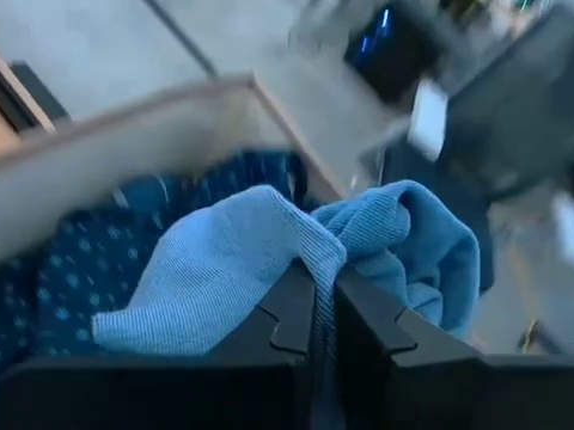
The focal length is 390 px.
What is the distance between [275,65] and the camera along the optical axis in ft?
8.026

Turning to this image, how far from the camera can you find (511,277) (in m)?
2.705

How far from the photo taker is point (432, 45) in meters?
2.711

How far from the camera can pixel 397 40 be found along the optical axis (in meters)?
2.786

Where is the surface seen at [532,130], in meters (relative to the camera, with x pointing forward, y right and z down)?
(1.329, 0.843, -0.289)

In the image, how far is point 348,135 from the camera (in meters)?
2.482

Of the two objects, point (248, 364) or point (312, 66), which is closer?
point (248, 364)

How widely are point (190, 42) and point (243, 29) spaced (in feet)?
1.581

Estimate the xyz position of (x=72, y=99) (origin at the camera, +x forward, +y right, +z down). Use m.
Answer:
(1.553, -0.870, -0.468)

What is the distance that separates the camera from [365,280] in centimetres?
9.0

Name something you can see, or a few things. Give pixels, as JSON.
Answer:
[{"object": "light blue cloth", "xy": [256, 281]}]

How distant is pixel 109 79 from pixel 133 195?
1740 millimetres

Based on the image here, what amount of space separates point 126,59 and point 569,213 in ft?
6.516

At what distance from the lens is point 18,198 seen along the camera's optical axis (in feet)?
0.600

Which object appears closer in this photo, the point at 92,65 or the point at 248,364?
the point at 248,364

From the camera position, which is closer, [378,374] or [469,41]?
[378,374]

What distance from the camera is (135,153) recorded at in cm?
22.1

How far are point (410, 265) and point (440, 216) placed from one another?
0.019 m
